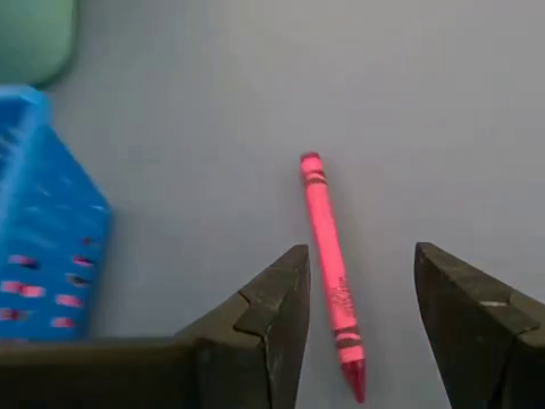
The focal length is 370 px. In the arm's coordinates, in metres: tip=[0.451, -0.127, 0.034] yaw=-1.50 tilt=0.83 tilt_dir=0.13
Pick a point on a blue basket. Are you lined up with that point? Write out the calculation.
Blue basket: pixel (36, 206)
Going straight down, the gripper lands at: (359, 291)
Gap right in the picture: about -0.091 m
Gap up in the picture: about 0.011 m
Picture right, in the arm's axes = (cos(yaw), sin(yaw)) = (cos(-1.50), sin(-1.50)) = (0.071, -0.997)
Picture up, in the arm's axes = (-sin(yaw), cos(yaw)) = (0.997, 0.071)
Move = gap right * picture right + gap up * picture up = -0.091 * (0.071, -0.997) + 0.011 * (0.997, 0.071) = (0.005, 0.092) m
New position = tip + move = (0.451, -0.127) + (0.005, 0.092) = (0.456, -0.035) m
Length of the move = sqrt(0.005^2 + 0.092^2) = 0.092 m
Lined up (within 0.02 m)? 0.092 >= 0.02, so no
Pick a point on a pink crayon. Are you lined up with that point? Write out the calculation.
Pink crayon: pixel (349, 345)
Going straight down, the gripper lands at: (359, 291)
Gap right in the picture: about -0.004 m
Gap up in the picture: about -0.020 m
Picture right, in the arm's axes = (cos(yaw), sin(yaw)) = (cos(-1.50), sin(-1.50)) = (0.071, -0.997)
Picture up, in the arm's axes = (-sin(yaw), cos(yaw)) = (0.997, 0.071)
Move = gap right * picture right + gap up * picture up = -0.004 * (0.071, -0.997) + (-0.020) * (0.997, 0.071) = (-0.020, 0.003) m
New position = tip + move = (0.451, -0.127) + (-0.020, 0.003) = (0.431, -0.124) m
Length of the move = sqrt((-0.020)^2 + 0.003^2) = 0.02022 m
Lined up (within 0.02 m)? 0.02022 >= 0.02, so no
